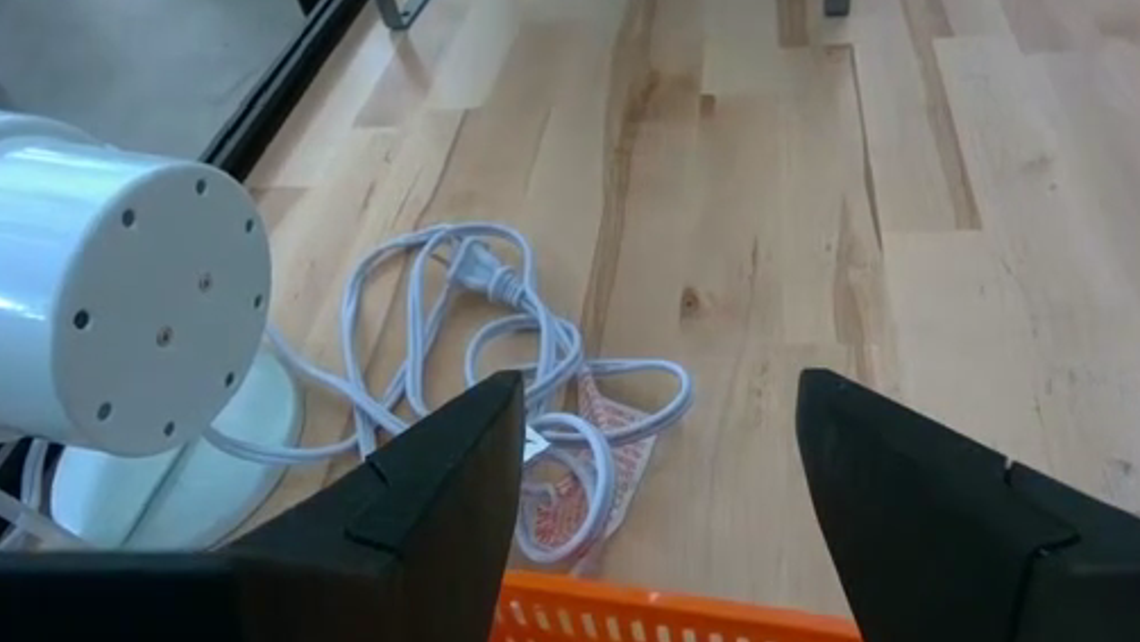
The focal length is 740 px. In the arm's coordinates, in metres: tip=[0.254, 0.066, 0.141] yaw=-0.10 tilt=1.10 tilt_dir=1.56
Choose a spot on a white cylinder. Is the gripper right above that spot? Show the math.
White cylinder: pixel (71, 280)
Spot straight below the gripper: (712, 617)
Error right in the image ≈ -0.150 m
Error up in the image ≈ 0.064 m
Image right, in the arm's axes = (cos(yaw), sin(yaw)) = (cos(-0.10), sin(-0.10)) = (0.995, -0.100)
Image up, in the arm's axes = (-sin(yaw), cos(yaw)) = (0.100, 0.995)
Move = error right · image right + error up · image up = -0.150 · (0.995, -0.100) + 0.064 · (0.100, 0.995) = (-0.143, 0.079) m
New position = tip + move = (0.254, 0.066) + (-0.143, 0.079) = (0.111, 0.145) m
Length of the move = √((-0.143)² + 0.079²) = 0.163 m
Lined up (within 0.02 m)? 0.163 ≥ 0.02, so no
